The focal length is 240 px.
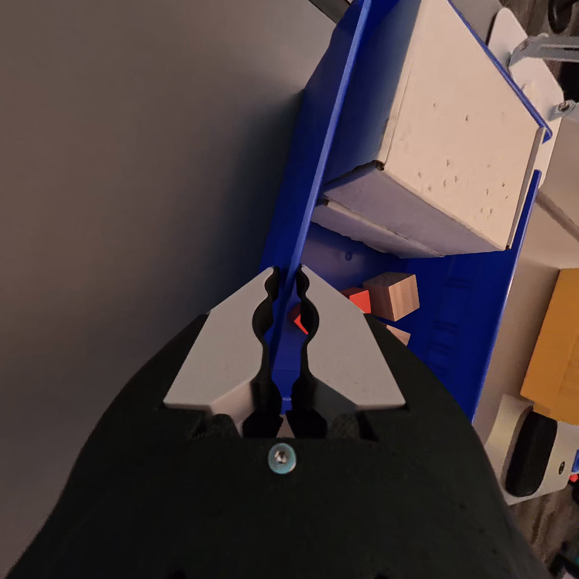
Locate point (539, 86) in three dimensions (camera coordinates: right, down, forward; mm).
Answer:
(375, -305, 366)

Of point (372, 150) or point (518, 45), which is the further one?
point (518, 45)

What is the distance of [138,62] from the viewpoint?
0.551ft

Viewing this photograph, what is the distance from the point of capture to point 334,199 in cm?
17.4

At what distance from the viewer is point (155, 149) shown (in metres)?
0.178

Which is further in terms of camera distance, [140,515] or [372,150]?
[372,150]

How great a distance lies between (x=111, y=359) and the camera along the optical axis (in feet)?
0.598

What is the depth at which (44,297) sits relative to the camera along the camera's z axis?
16.2cm

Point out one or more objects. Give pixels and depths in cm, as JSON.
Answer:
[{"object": "white mailer box", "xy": [454, 131], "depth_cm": 14.7}, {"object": "blue bin", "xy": [329, 131], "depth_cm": 12.6}, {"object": "grey tabletop", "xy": [125, 156], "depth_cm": 17.1}]

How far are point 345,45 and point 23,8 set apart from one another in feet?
0.621

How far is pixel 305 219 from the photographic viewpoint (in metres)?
0.127

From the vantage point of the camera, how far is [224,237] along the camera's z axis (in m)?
0.207

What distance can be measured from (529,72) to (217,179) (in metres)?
0.489

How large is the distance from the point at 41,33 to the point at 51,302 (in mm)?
164

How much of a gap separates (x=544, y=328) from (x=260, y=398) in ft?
2.152

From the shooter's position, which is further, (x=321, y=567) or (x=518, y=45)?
(x=518, y=45)

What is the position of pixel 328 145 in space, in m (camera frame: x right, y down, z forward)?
(0.020, -0.075, 0.127)

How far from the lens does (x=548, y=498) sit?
2578 mm
